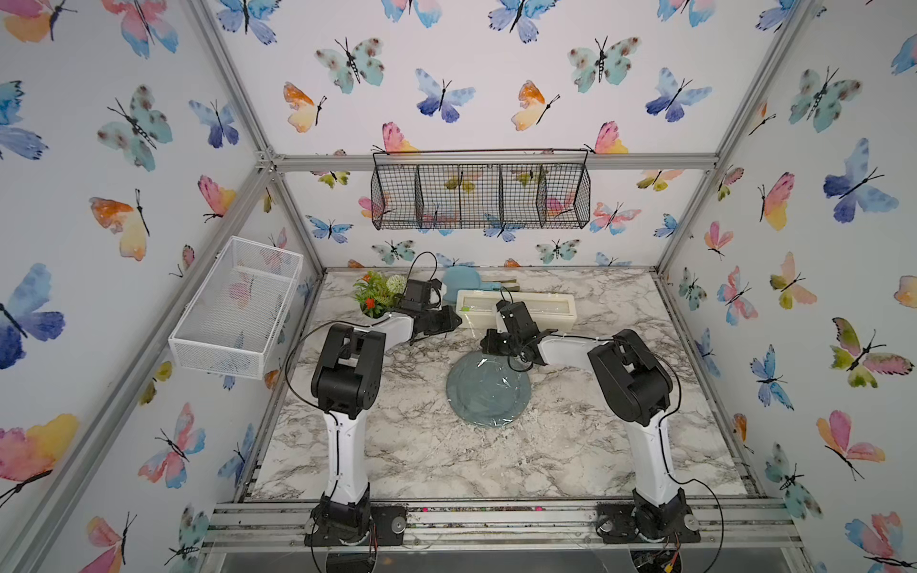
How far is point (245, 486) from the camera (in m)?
0.846
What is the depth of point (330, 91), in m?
0.835
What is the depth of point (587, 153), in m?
0.926
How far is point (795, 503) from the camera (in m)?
0.750
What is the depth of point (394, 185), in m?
0.983
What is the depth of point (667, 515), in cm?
64.4
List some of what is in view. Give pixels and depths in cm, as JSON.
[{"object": "aluminium front rail", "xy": [223, 525], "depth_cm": 76.5}]
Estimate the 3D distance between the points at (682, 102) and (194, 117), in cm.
108.7
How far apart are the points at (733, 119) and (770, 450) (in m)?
0.784
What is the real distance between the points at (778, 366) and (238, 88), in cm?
135.7
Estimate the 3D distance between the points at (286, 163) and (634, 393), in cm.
98.0
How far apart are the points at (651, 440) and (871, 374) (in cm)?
38.7
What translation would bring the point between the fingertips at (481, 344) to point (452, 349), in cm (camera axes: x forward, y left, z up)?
0.7, 8.2, -1.7
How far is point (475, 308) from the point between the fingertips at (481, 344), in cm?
10.2
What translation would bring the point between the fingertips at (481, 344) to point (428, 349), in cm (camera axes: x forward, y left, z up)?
0.7, 15.2, -1.7
